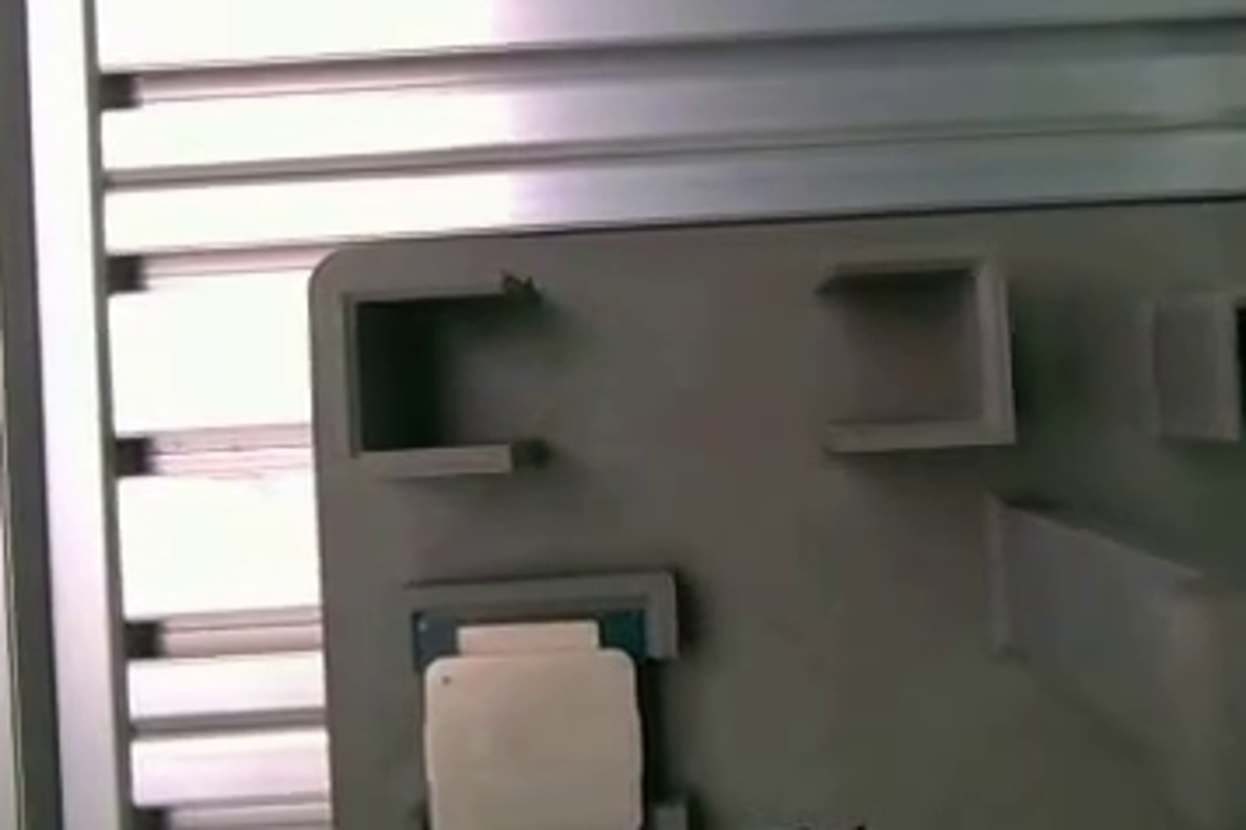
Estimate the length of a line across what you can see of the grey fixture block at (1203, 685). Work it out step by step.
Physical size ≈ 2.8 cm
Edge pixels: (1176, 809), (1226, 580)
Size in pixels = √((1226 − 1176)² + (809 − 580)²) = 234 px
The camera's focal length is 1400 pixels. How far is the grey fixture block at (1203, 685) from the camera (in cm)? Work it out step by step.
Distance from the camera = focal length × physical size / size in pixels = 1400 × 2.8 / 234 = 16.8 cm
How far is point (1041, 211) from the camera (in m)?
0.31
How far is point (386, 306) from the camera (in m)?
0.28
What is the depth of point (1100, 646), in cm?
21.9
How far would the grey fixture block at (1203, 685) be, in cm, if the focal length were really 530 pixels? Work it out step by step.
Distance from the camera = focal length × physical size / size in pixels = 530 × 2.8 / 234 = 6.3 cm
